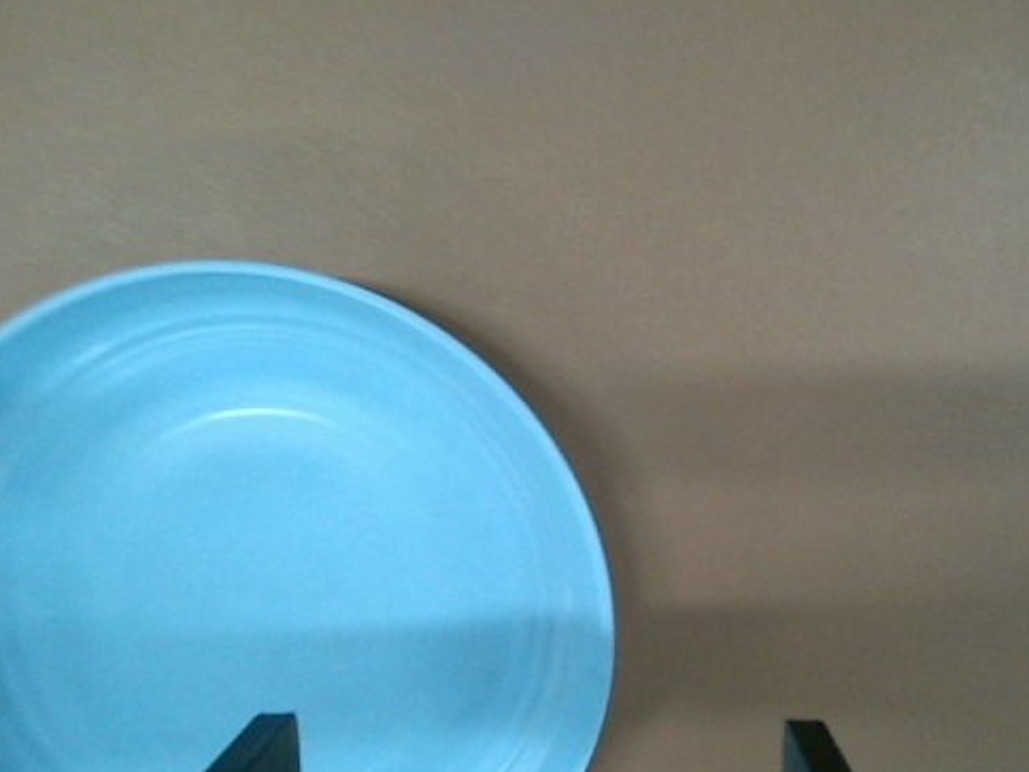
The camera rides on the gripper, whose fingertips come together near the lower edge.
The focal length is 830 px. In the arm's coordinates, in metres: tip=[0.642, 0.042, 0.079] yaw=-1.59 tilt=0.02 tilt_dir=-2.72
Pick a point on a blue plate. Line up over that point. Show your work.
Blue plate: pixel (226, 490)
Where the gripper would land: (560, 620)
Error right in the image ≈ -0.094 m
Error up in the image ≈ 0.036 m
Image right, in the arm's axes = (cos(yaw), sin(yaw)) = (cos(-1.59), sin(-1.59)) = (-0.019, -1.000)
Image up, in the arm's axes = (-sin(yaw), cos(yaw)) = (1.000, -0.019)
Move = error right × image right + error up × image up = -0.094 × (-0.019, -1.000) + 0.036 × (1.000, -0.019) = (0.038, 0.093) m
New position = tip + move = (0.642, 0.042) + (0.038, 0.093) = (0.680, 0.135) m
Length of the move = √(0.038² + 0.093²) = 0.100 m
Lined up already (within 0.02 m)? 0.100 ≥ 0.02, so no
